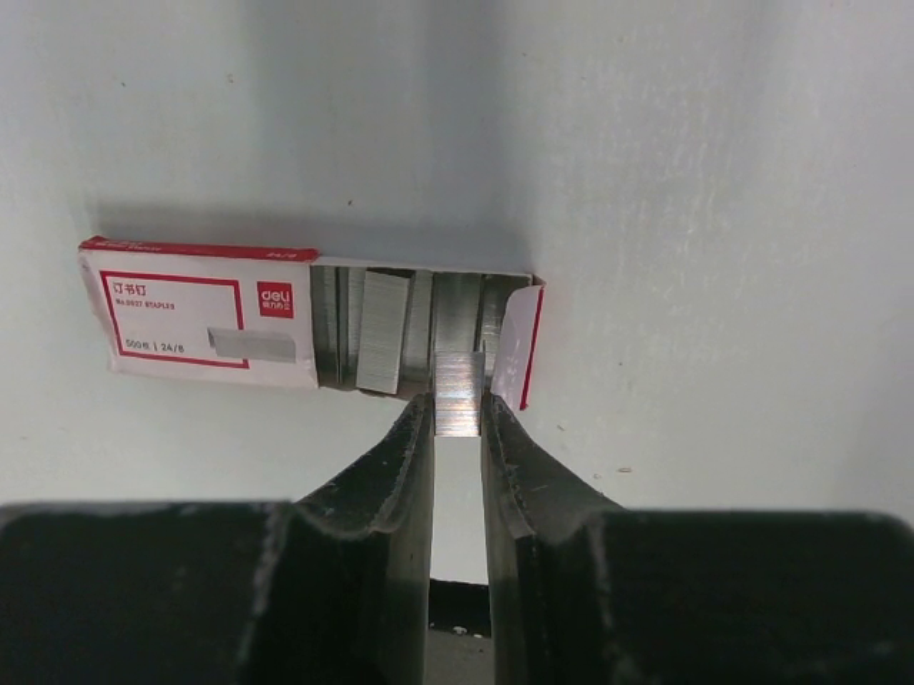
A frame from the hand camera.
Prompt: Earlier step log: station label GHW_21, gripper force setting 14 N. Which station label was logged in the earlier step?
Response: The station label logged was GHW_21.

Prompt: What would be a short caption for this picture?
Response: Gripper picking staples from a box

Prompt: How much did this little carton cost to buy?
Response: The photo doesn't show a price, so I can't tell what it cost.

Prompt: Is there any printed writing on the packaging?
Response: Yes, there is printed writing on the packaging.

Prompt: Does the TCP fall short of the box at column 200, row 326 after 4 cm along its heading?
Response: no

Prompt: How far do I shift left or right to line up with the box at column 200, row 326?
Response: left: 7.2 cm

